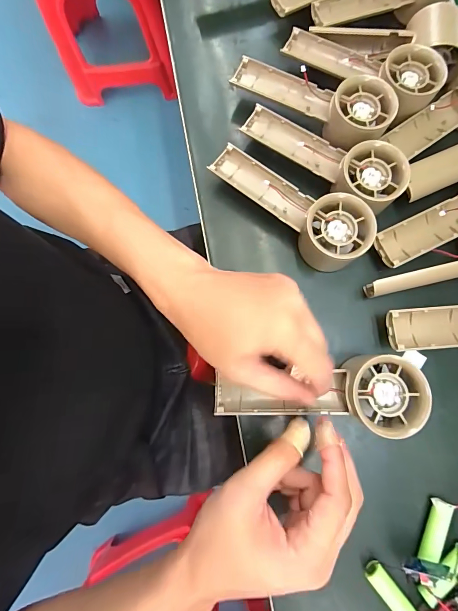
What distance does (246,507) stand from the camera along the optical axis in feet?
0.75

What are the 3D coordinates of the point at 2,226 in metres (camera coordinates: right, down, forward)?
(-0.169, -0.064, 0.267)

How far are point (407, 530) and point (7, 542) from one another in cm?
30.5

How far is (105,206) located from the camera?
279 millimetres

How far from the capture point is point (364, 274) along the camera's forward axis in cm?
31.6

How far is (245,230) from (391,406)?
25.2cm

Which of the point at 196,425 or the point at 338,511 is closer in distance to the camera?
the point at 338,511

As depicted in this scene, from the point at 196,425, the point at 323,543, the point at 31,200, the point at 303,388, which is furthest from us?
the point at 196,425

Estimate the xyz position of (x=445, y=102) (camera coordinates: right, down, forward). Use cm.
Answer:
(21.5, -20.3, 30.6)

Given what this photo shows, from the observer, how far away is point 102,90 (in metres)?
1.12

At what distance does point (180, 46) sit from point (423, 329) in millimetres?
389

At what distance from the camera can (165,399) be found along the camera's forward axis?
501 millimetres

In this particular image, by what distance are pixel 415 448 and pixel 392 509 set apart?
2.04 inches

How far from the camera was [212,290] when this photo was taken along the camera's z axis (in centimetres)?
23.6

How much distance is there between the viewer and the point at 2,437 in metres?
0.29

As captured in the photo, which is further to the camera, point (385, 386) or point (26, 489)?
point (26, 489)

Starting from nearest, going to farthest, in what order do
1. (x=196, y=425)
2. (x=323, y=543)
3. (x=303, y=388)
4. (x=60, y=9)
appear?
(x=323, y=543) → (x=303, y=388) → (x=196, y=425) → (x=60, y=9)

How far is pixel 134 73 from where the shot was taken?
41.44 inches

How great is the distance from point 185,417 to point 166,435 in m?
0.03

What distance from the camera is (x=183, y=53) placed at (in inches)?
14.20

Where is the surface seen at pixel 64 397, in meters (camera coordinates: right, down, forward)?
(-0.151, 0.080, 0.351)

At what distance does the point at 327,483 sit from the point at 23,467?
238mm

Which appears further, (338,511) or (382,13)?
(382,13)
